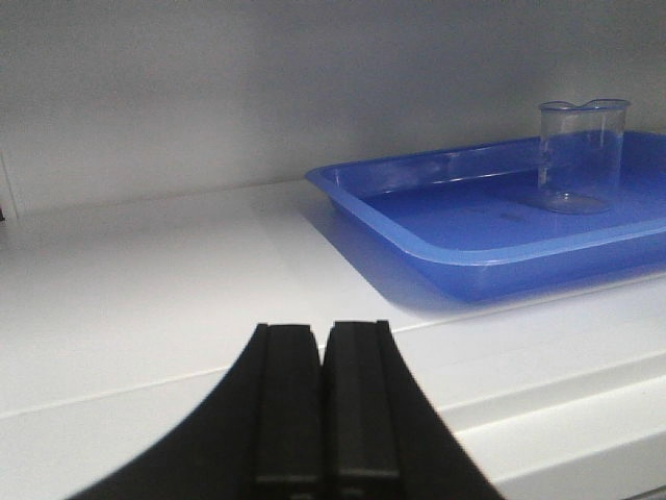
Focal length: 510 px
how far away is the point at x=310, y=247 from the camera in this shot ~36.9 cm.
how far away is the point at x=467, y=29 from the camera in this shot ~58.0 cm.
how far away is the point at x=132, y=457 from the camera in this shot ~19.1 cm.
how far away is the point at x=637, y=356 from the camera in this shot ~21.2 cm.
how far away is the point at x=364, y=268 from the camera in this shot ~32.2 cm.
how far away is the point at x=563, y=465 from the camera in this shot ~16.4 cm.
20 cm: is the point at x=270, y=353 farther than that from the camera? No.
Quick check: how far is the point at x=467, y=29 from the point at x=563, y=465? ~51.8 cm.
